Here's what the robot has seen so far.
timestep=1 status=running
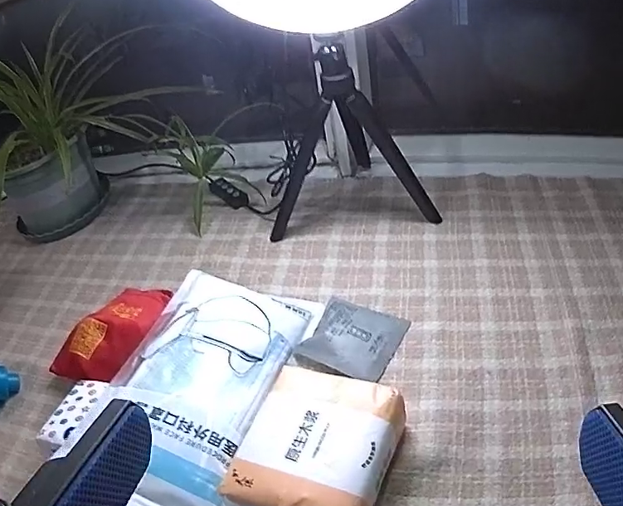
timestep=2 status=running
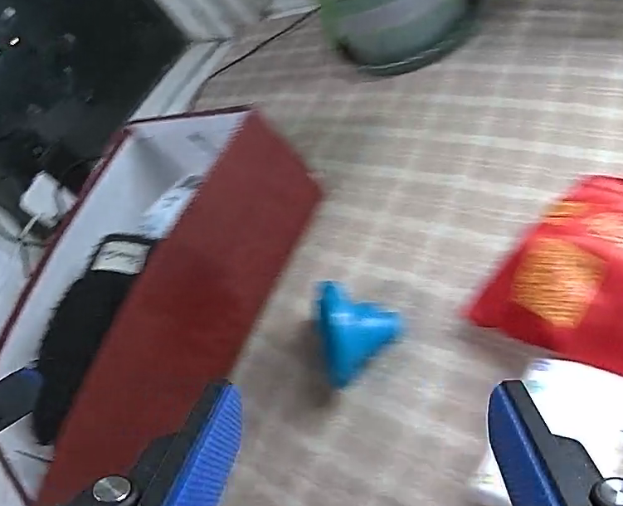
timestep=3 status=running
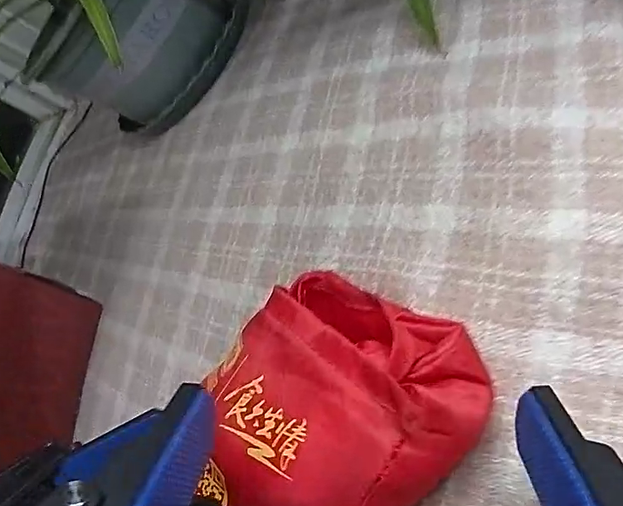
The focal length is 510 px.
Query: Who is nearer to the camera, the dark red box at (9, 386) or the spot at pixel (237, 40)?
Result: the dark red box at (9, 386)
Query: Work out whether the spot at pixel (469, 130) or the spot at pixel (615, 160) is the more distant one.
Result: the spot at pixel (469, 130)
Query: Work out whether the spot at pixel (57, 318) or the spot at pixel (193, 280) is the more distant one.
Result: the spot at pixel (57, 318)
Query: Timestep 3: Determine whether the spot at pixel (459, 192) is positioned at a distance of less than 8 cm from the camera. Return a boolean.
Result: false
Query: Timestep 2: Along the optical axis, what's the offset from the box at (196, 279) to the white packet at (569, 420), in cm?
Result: -13.1 cm
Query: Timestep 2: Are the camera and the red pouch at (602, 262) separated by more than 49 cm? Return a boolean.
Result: false
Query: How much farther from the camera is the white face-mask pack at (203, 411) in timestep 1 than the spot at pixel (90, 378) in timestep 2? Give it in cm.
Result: 6.4 cm
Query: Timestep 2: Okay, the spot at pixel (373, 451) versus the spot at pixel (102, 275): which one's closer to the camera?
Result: the spot at pixel (373, 451)
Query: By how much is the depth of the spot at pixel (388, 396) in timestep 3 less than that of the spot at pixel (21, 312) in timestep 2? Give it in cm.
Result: 27.9 cm
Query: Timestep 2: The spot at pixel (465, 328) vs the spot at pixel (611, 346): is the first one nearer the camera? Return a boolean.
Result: false
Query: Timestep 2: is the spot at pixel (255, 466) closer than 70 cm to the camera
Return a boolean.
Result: true
